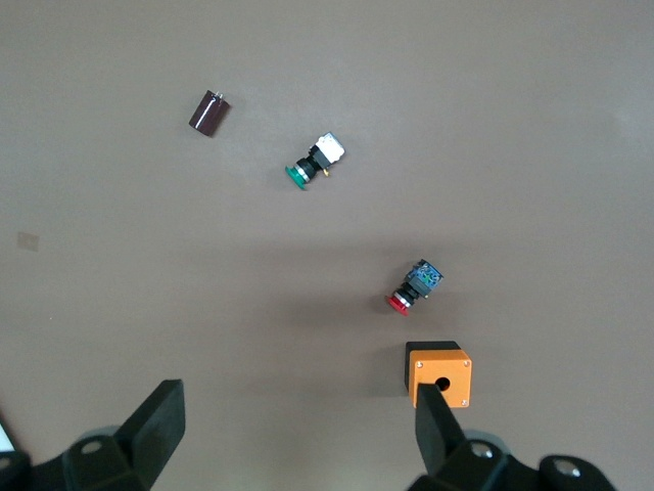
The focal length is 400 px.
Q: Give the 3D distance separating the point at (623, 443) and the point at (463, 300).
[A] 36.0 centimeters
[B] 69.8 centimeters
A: A
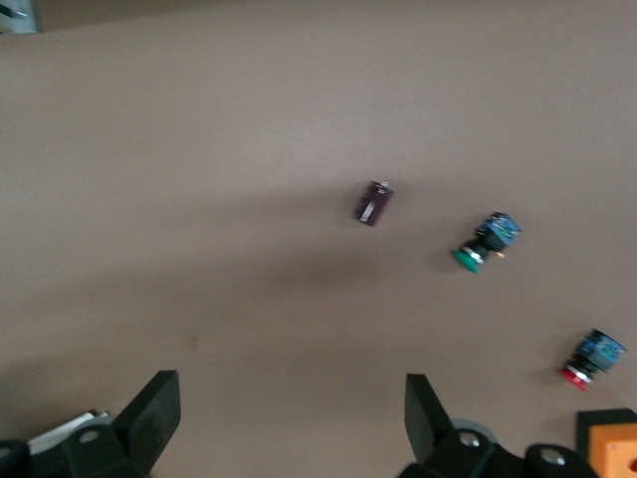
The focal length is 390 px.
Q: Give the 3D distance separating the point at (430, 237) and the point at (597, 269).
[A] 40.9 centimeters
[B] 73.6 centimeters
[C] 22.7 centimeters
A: C
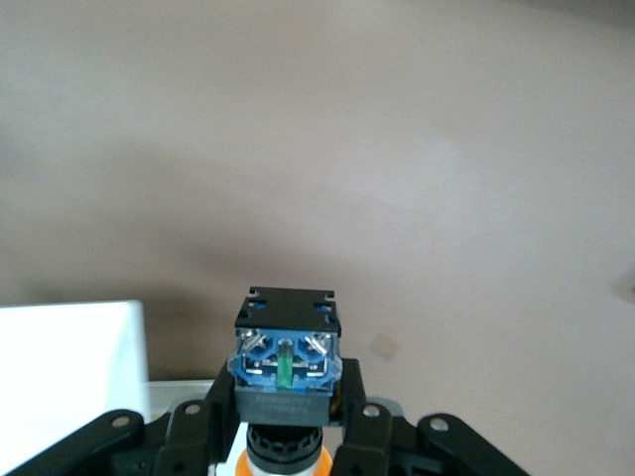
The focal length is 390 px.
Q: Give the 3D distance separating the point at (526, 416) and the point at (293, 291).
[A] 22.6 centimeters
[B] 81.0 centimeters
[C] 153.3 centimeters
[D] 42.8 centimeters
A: D
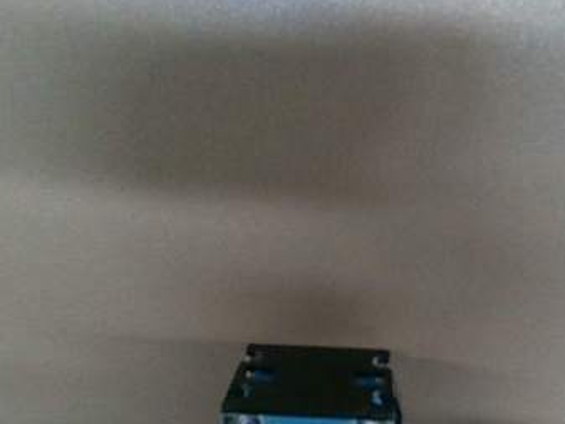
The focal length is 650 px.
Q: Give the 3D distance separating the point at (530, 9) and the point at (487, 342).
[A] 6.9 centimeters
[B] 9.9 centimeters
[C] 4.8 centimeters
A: A
